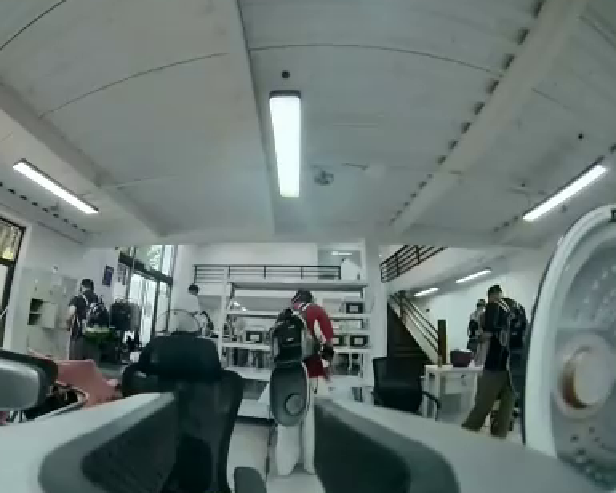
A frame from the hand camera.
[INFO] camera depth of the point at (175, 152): 2.1 m.
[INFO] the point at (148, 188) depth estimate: 2.6 m.
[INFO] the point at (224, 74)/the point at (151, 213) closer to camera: The point at (224, 74).
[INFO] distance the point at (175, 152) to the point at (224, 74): 1.0 m.
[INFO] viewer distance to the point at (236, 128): 2.0 m.
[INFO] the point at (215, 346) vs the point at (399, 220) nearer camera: The point at (215, 346).
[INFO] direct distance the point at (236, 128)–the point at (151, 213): 2.1 m.
